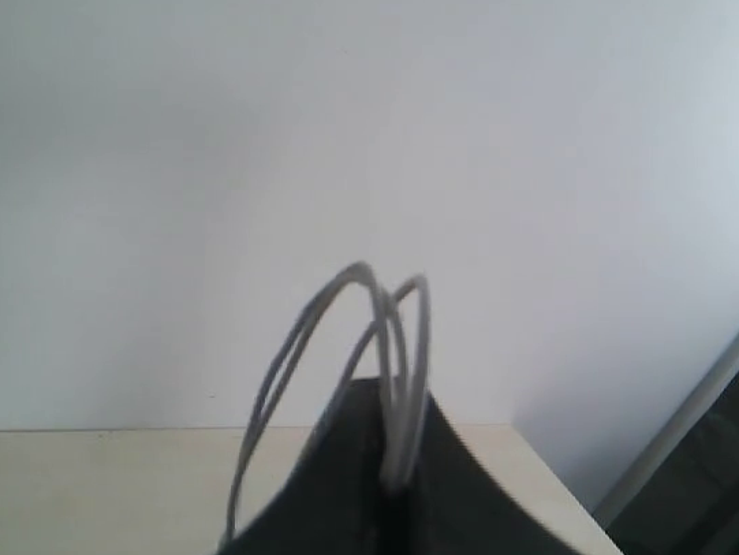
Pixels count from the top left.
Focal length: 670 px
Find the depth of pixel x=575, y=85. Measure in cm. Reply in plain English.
In this image, the depth of pixel x=575, y=85 is roughly 69.7cm.
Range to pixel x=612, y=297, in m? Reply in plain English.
Pixel x=612, y=297 appears at a camera distance of 1.012m.
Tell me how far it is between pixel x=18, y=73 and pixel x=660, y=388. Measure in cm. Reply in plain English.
The Euclidean distance from pixel x=18, y=73 to pixel x=660, y=388 measures 124.2cm.
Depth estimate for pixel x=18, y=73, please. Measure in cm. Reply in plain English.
In this image, the depth of pixel x=18, y=73 is roughly 43.9cm.
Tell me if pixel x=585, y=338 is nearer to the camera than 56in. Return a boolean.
true
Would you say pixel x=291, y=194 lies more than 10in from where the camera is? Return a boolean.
true
